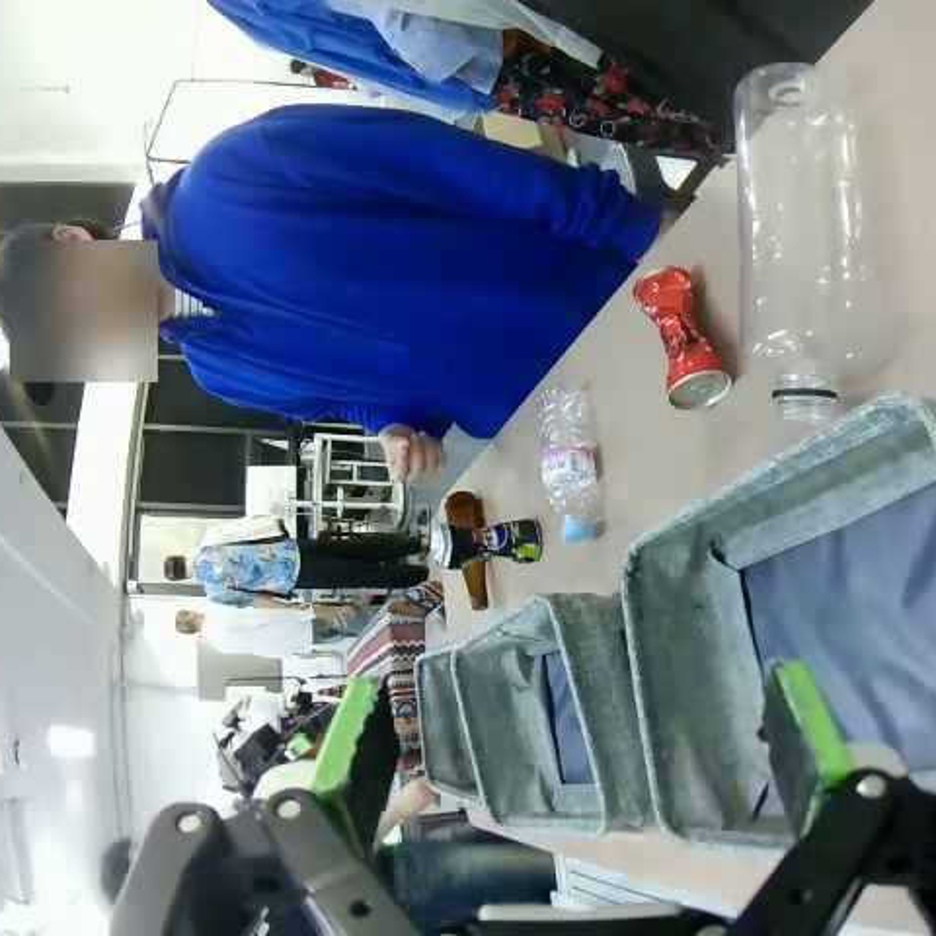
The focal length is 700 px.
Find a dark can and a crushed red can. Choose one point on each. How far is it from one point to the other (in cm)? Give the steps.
Dark can: pixel (515, 541), depth ≈ 86.3 cm
Crushed red can: pixel (697, 381), depth ≈ 53.0 cm
Offset across the image ≈ 22.1 cm
Depth offset = 86.3 - 53.0 = 33.3 cm
Distance = √(offset across the image² + depth offset²) = √(22.1² + 33.3²) = 40.0 cm
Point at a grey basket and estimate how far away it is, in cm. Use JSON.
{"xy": [724, 566], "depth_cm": 51.9}
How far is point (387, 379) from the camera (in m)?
0.920
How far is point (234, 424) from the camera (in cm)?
586.1
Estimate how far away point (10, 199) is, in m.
3.823
